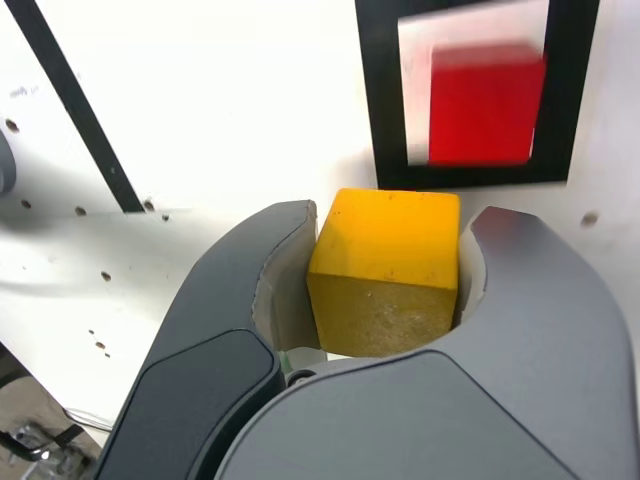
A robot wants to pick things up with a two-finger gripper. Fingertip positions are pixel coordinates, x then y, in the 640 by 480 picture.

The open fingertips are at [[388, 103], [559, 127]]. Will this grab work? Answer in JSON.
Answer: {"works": true}

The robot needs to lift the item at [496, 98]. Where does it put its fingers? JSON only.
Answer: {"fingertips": [[405, 99], [551, 93]]}

